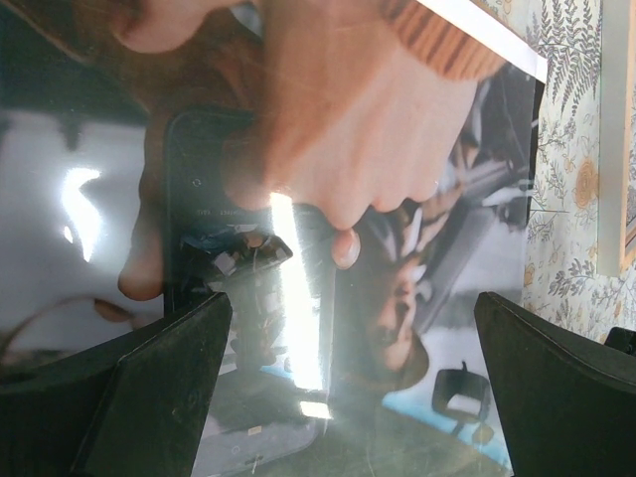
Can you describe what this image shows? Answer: Two dark gripper fingers are in front of a glossy picture of hands and a phone-like device, with a floral-patterned surface at the upper right.
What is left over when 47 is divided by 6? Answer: The remainder is 5.
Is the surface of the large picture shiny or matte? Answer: Shiny, with bright reflections
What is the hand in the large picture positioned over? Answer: A dark phone-like device
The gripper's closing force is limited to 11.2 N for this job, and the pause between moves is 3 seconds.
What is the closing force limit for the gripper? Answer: The closing force limit is 11.2 N.
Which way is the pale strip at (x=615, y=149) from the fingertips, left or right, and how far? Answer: right 23.2 centimetres
